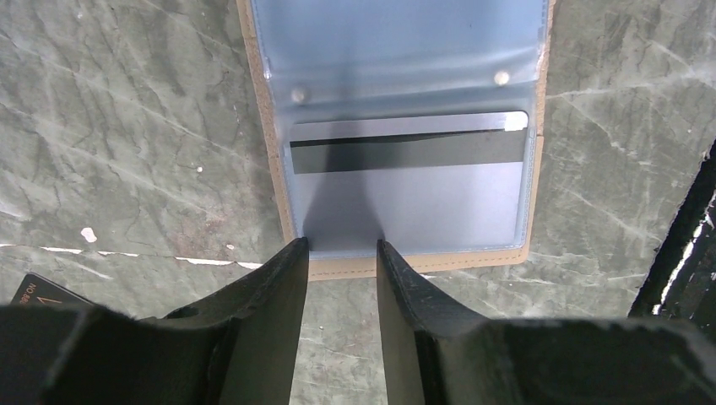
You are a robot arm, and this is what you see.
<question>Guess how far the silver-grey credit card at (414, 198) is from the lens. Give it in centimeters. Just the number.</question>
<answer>14</answer>
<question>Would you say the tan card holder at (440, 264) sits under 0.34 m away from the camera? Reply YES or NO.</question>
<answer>YES</answer>
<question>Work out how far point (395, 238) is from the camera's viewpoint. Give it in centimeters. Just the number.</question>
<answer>15</answer>
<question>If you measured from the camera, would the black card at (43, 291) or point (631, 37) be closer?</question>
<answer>point (631, 37)</answer>
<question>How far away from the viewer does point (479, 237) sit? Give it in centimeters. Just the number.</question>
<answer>15</answer>
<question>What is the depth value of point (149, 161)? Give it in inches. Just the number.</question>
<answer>6</answer>
